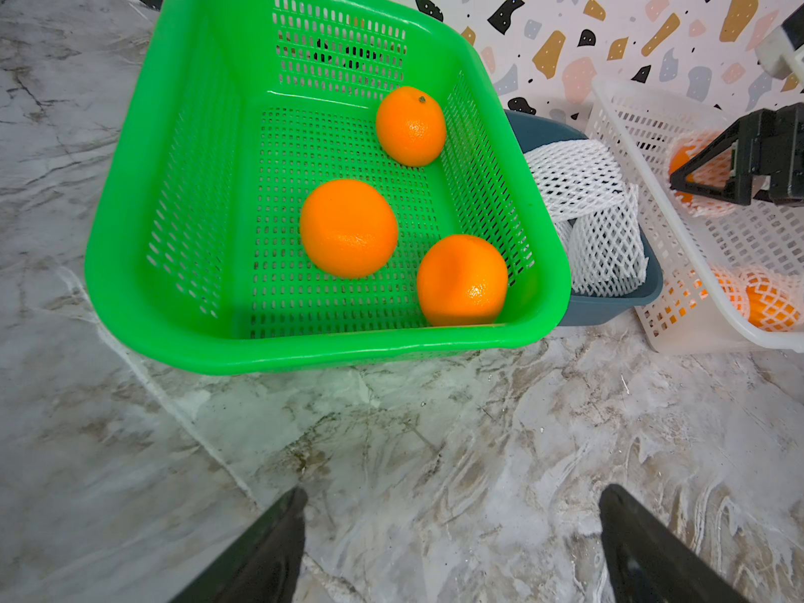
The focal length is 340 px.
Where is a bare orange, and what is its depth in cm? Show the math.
Pixel: (411, 126)
Opposite edges: (378, 110), (444, 143)
Size in the image = √((444 - 378)² + (143 - 110)²) = 74 px
Physical size ≈ 7.3 cm
Distance = focal length × physical size / size in the image = 340 × 7.3 / 74 = 33.5 cm
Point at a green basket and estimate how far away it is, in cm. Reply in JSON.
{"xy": [267, 78], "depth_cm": 34.6}
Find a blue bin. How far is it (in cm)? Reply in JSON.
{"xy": [535, 130], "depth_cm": 39.4}
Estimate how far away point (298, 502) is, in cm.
9.2
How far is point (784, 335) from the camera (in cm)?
25.9
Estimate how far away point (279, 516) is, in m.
0.081
